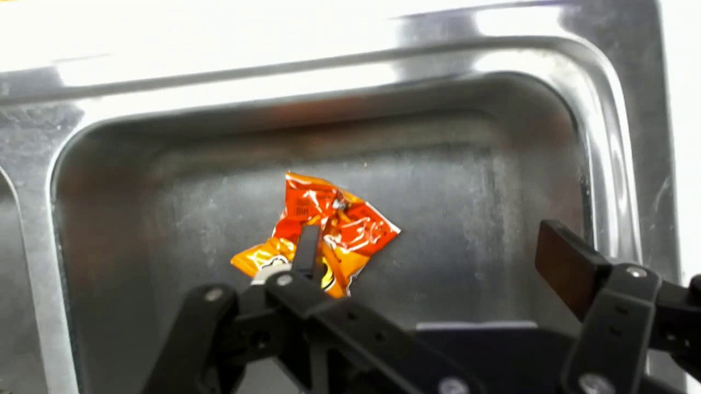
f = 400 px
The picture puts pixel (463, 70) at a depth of 252mm.
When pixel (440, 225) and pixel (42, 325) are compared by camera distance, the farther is pixel (440, 225).
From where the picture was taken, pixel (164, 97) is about 260mm away.
